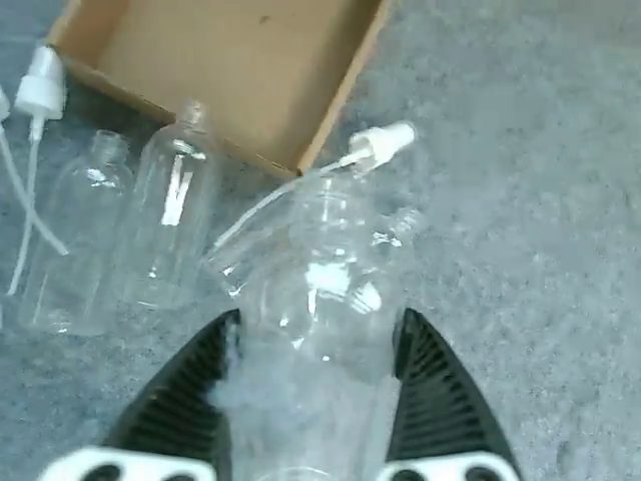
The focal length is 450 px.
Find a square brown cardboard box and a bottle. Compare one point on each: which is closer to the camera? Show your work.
Square brown cardboard box: at (272, 67), depth ≈ 28.8 cm
Bottle: at (67, 298), depth ≈ 25.9 cm
Comparison: 25.9 < 28.8
Closer to the camera: bottle
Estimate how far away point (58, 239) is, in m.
0.261
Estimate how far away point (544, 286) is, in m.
0.309
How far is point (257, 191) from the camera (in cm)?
28.3
